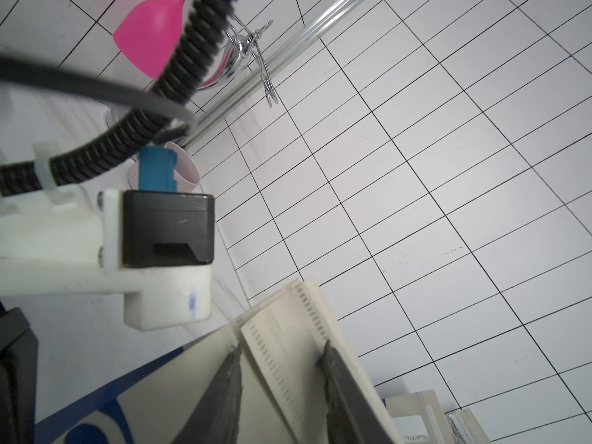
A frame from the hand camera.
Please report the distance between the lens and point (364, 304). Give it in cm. 53.8 centimetres
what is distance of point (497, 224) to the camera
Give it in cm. 49.1 centimetres
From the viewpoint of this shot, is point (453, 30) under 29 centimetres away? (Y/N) N
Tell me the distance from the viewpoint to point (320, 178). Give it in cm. 60.0 centimetres
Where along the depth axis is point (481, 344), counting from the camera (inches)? 18.7 inches
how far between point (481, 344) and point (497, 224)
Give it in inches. 8.2 inches
